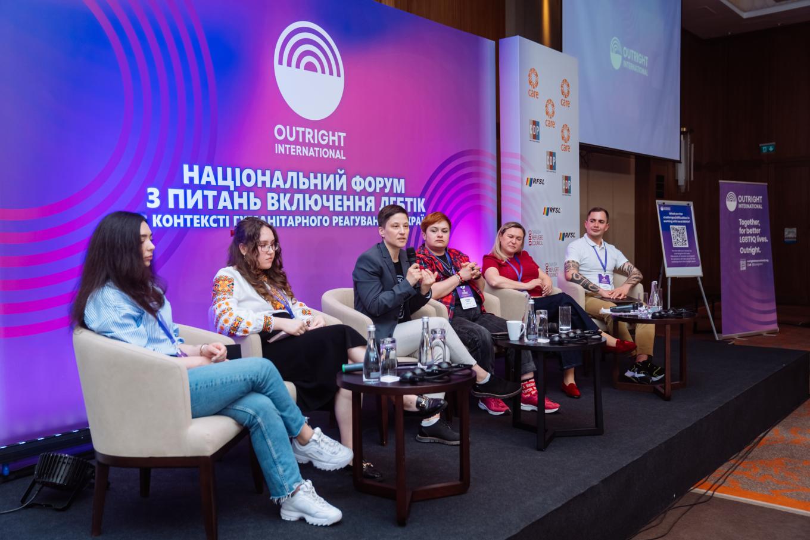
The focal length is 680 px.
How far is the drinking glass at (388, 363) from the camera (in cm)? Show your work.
Endpoints: (389, 337), (389, 383)
Real size ≈ 16.9 cm
Size in pixels = 383 − 337 = 46 px
Depth = focal length × real size / size in pixels = 680 × 16.9 / 46 = 249.8 cm
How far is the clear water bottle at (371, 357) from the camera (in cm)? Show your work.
Endpoints: (374, 325), (371, 383)
Real size ≈ 21.3 cm
Size in pixels = √((374 − 371)² + (383 − 325)²) = 58 px
Depth = focal length × real size / size in pixels = 680 × 21.3 / 58 = 249.7 cm
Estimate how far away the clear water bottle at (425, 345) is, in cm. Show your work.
Endpoints: (425, 317), (425, 368)
Real size ≈ 20.3 cm
Size in pixels = 368 − 317 = 51 px
Depth = focal length × real size / size in pixels = 680 × 20.3 / 51 = 270.7 cm
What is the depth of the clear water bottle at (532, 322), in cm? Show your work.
Endpoints: (530, 297), (530, 341)
Real size ≈ 21.7 cm
Size in pixels = 341 − 297 = 44 px
Depth = focal length × real size / size in pixels = 680 × 21.7 / 44 = 335.4 cm
